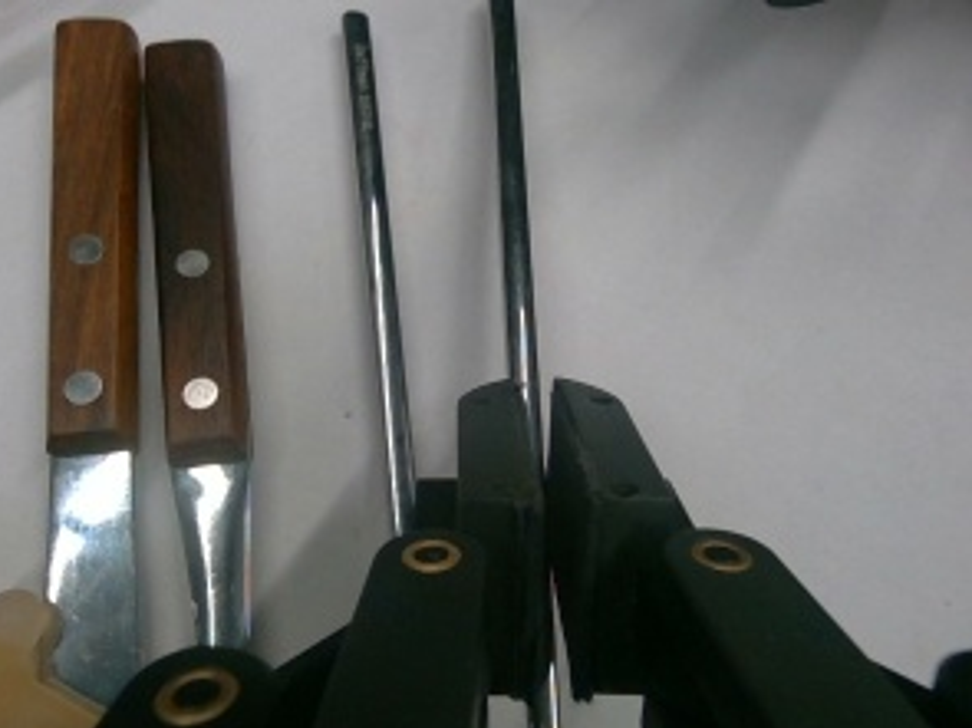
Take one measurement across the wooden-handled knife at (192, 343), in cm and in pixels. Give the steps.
Real span ≈ 1.3 cm
Edges: (163, 345), (242, 340)
Span in the image = √((242 - 163)² + (345 - 340)²) = 79 px
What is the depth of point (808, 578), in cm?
12.9
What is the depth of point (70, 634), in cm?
10.6
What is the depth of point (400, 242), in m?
0.15
